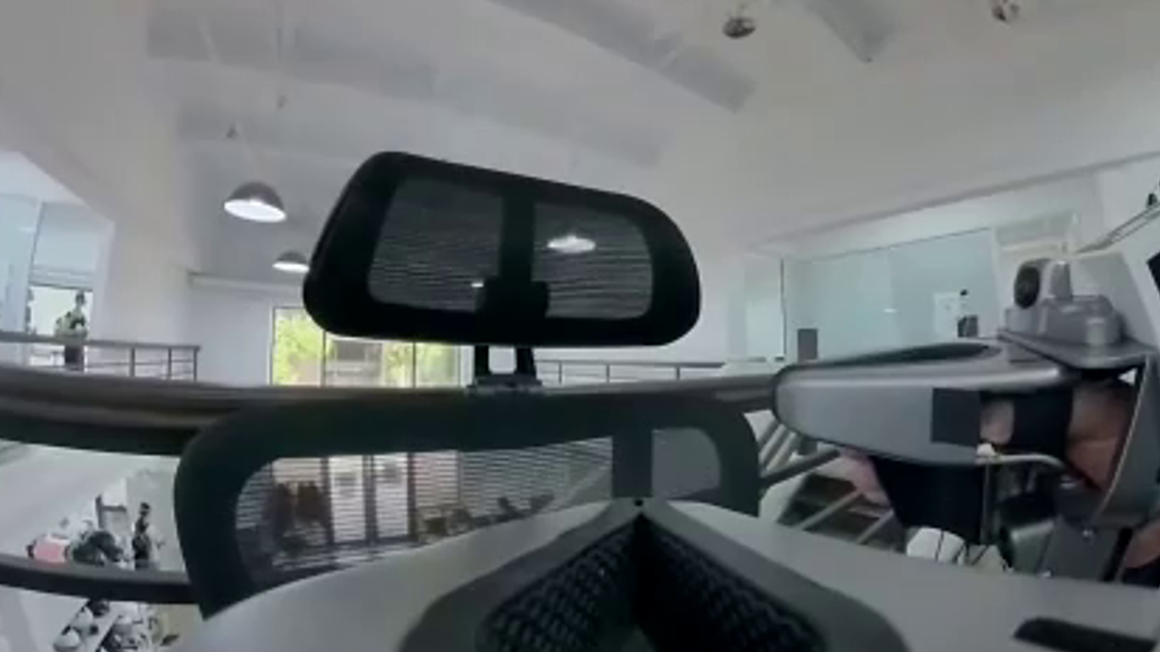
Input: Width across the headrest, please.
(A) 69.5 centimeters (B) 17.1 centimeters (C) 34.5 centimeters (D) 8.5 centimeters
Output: B
